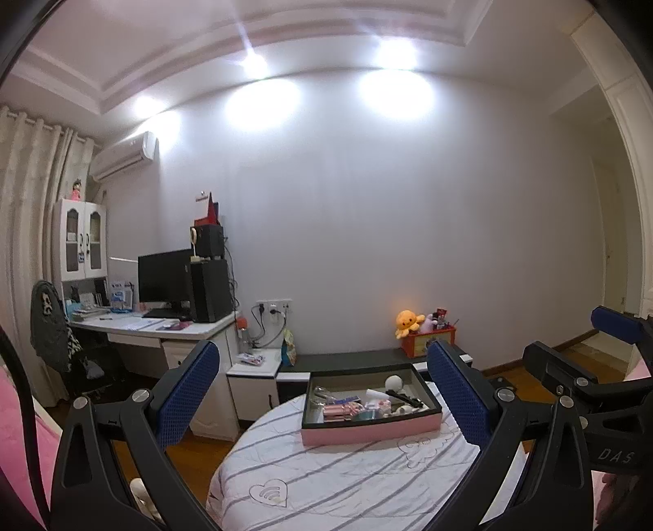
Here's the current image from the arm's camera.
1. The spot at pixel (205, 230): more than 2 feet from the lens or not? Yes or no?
Yes
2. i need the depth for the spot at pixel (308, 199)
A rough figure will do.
5 feet
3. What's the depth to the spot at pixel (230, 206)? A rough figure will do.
5 feet
